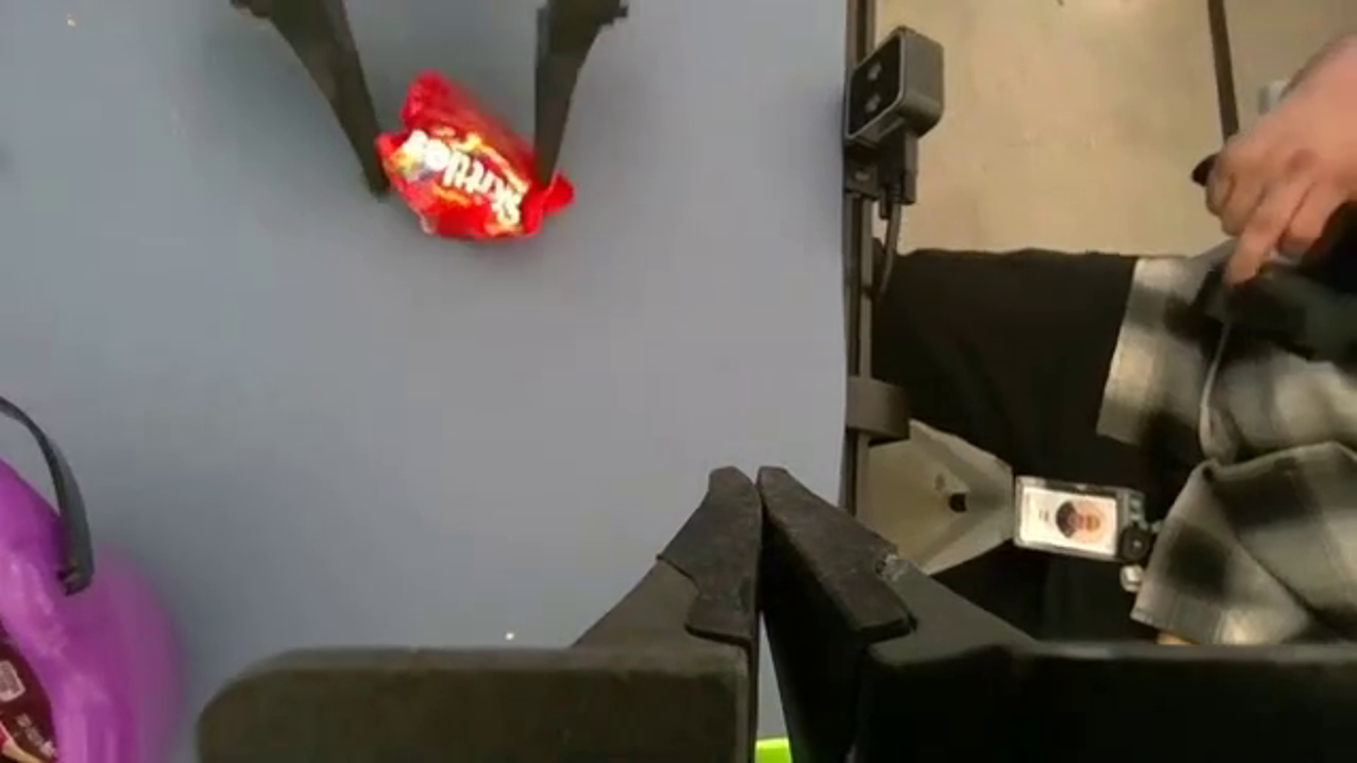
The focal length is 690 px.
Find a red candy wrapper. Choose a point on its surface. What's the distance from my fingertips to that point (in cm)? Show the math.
Where the fingertips would meet: pixel (747, 508), depth ≈ 11.0 cm
Red candy wrapper: pixel (454, 160), depth ≈ 27.0 cm
Ahead = object depth − fingertip depth = 27.0 − 11.0 = 16.0 cm
Right of the fingertips ≈ -10.1 cm
Down from the fingertips ≈ -10.9 cm
Straight-line distance = √(ahead² + right² + down²) = √(16.0² + (-10.1)² + (-10.9)²) = 21.8 cm
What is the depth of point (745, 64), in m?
0.357
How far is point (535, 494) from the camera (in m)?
0.277
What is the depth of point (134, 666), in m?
0.181
